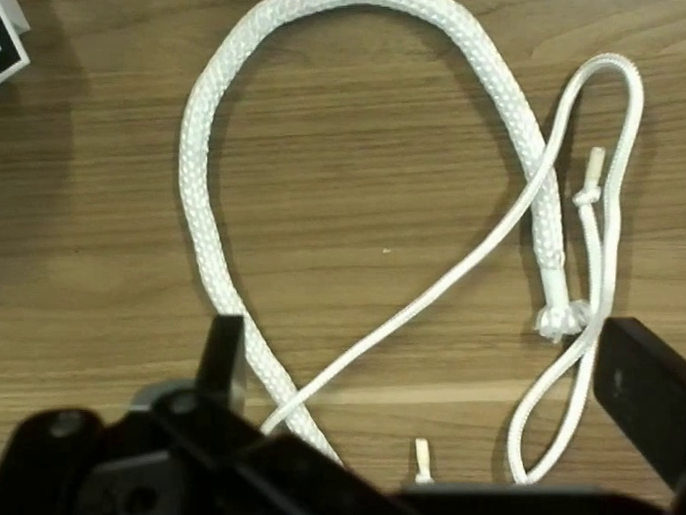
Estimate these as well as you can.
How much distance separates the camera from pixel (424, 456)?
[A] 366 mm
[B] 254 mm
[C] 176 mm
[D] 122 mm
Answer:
A
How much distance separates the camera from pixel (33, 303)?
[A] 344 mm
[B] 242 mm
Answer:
A
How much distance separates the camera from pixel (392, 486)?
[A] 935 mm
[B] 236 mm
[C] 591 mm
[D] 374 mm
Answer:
D
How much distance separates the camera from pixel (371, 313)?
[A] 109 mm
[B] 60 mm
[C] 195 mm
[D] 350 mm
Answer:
D
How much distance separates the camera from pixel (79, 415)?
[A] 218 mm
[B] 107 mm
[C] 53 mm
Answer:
B
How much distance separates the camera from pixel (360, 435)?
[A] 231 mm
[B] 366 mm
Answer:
B
